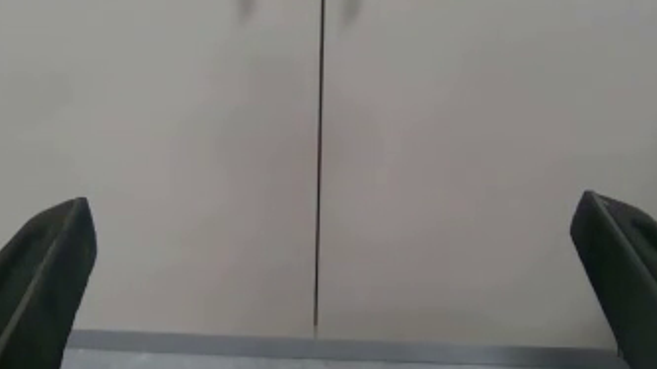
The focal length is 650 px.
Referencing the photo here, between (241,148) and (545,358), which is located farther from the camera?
(545,358)

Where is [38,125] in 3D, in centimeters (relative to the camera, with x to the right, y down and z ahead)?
(-27.4, -5.6, 59.5)

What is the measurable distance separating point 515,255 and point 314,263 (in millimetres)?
219

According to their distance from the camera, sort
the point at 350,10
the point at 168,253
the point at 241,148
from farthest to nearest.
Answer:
the point at 168,253, the point at 241,148, the point at 350,10

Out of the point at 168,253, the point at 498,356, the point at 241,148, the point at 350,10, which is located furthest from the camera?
the point at 498,356

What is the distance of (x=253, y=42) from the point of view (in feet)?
1.79

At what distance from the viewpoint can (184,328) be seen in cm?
78.6

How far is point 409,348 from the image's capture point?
88.2 cm

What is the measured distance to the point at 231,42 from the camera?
54.7 cm

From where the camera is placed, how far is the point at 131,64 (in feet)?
1.83

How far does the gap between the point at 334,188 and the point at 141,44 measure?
22.8 centimetres

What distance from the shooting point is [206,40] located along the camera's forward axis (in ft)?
1.79

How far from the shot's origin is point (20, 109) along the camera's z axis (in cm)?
58.4

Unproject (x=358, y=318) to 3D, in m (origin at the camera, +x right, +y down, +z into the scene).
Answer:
(0.035, 0.165, 0.776)

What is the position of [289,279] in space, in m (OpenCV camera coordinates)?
(-0.046, 0.110, 0.732)

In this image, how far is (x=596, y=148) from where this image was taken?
613 mm

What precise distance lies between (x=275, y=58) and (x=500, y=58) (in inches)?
7.43

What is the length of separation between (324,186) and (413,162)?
0.296ft

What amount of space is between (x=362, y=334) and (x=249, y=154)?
0.987 feet

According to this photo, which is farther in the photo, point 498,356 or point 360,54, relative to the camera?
point 498,356

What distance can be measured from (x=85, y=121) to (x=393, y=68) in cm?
28.6

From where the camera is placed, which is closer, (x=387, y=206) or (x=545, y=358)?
(x=387, y=206)

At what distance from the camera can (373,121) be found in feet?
1.96
